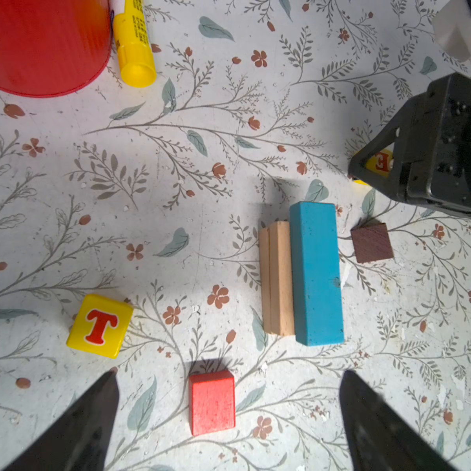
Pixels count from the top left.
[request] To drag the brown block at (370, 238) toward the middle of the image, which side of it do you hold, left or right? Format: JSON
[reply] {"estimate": "left"}
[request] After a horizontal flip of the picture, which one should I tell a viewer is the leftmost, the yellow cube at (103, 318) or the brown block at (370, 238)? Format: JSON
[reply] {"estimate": "the brown block"}
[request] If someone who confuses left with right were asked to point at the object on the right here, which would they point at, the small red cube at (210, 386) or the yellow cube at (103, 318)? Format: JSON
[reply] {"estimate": "the yellow cube"}
